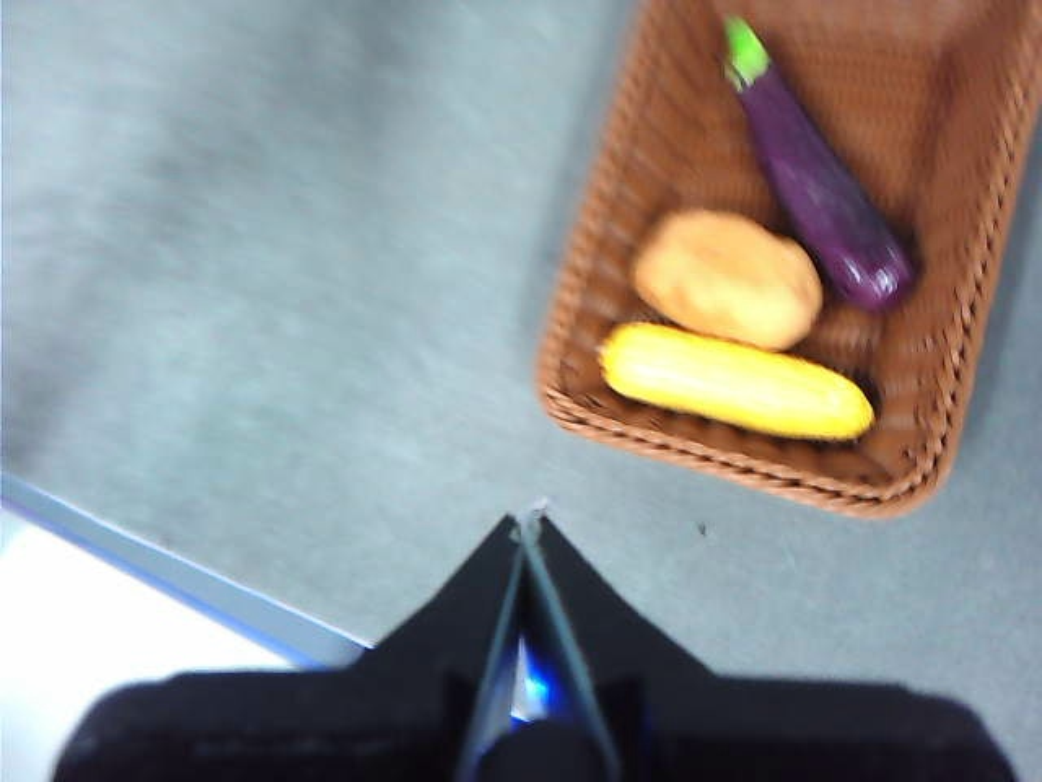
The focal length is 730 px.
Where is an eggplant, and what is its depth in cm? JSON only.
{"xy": [840, 228], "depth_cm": 36.3}
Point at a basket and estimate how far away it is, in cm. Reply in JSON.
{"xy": [920, 90], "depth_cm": 41.6}
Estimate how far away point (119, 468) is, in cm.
50.6
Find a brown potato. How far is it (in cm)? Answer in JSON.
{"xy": [725, 277], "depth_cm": 35.4}
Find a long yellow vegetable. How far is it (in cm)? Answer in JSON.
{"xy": [736, 383], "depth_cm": 36.1}
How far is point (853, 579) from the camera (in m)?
0.38
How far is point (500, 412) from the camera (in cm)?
44.4
